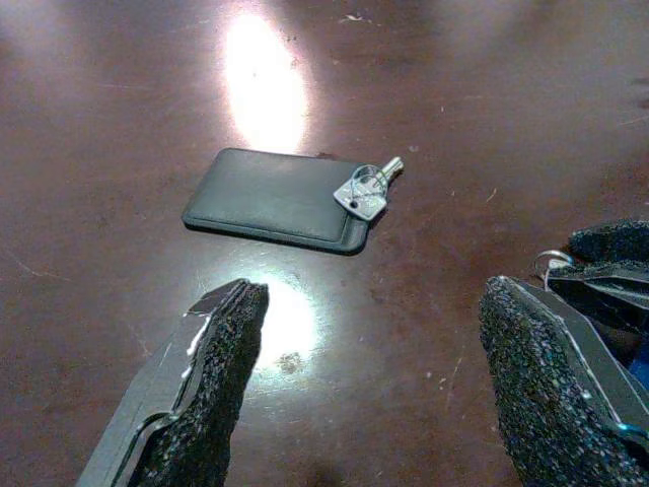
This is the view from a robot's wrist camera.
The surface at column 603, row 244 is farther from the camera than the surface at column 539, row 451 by 0.12 m.
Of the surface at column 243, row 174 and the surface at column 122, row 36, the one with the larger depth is the surface at column 122, row 36.
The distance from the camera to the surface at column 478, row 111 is 0.28 m.
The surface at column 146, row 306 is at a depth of 0.21 m.
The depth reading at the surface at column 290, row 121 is 0.29 m.
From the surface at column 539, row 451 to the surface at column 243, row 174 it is 0.22 m.
